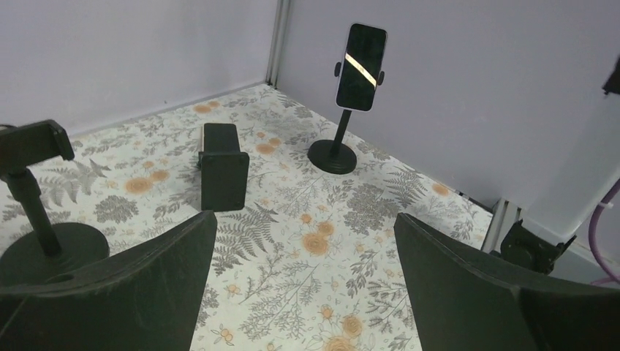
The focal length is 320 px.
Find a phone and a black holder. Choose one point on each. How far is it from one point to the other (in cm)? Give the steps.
Phone: at (360, 67), depth ≈ 56.1 cm
Black holder: at (61, 246), depth ≈ 39.3 cm
Difference in the image plane ≈ 49.5 cm
Depth difference = 56.1 - 39.3 = 16.8 cm
Total distance = sqrt(difference in the image plane^2 + depth difference^2) = sqrt(49.5^2 + 16.8^2) = 52.3 cm
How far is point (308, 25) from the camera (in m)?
0.865
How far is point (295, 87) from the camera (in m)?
0.979
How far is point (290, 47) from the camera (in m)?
0.928
